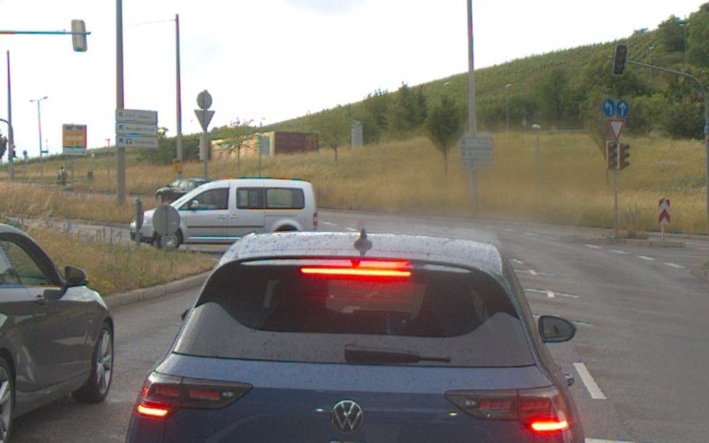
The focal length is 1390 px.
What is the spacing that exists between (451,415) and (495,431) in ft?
0.51

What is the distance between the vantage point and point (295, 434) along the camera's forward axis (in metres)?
4.69

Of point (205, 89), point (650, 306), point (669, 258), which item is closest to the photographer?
point (650, 306)

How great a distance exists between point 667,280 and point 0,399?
71.6 ft

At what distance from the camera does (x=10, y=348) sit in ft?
28.7

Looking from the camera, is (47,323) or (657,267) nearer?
(47,323)

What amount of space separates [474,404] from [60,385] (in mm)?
5789

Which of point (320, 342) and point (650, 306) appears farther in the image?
point (650, 306)

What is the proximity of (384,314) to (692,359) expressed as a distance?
38.0 ft

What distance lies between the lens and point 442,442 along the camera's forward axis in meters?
4.68

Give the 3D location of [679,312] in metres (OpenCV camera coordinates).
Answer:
(5.25, 1.39, 22.35)

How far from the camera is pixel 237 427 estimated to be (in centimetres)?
476

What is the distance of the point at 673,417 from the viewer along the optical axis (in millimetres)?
11324

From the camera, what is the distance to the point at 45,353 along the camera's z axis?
960 centimetres

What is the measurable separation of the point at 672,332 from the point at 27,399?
11.6 meters

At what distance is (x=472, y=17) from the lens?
2675 inches

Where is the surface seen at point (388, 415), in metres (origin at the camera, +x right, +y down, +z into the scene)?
(0.12, 0.63, 4.69)

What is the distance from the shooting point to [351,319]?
492 cm

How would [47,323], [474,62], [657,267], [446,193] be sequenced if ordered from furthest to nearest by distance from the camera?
[446,193] → [474,62] → [657,267] → [47,323]

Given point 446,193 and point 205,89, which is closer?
point 205,89

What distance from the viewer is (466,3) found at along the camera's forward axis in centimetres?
6789

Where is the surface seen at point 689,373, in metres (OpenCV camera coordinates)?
(3.54, 1.52, 14.59)

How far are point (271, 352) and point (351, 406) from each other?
339 mm
